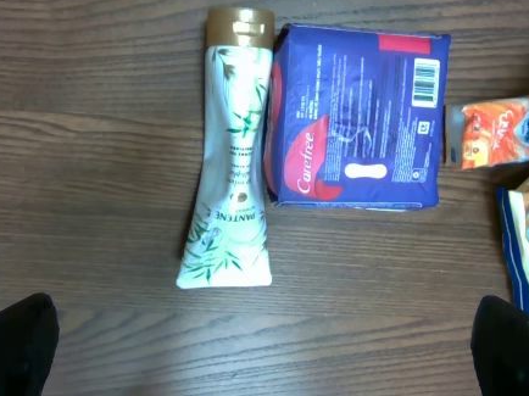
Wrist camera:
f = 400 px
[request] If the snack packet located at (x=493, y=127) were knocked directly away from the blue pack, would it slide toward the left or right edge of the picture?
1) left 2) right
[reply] 2
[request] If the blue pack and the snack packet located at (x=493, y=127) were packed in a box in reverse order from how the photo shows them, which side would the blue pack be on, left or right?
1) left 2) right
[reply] 2
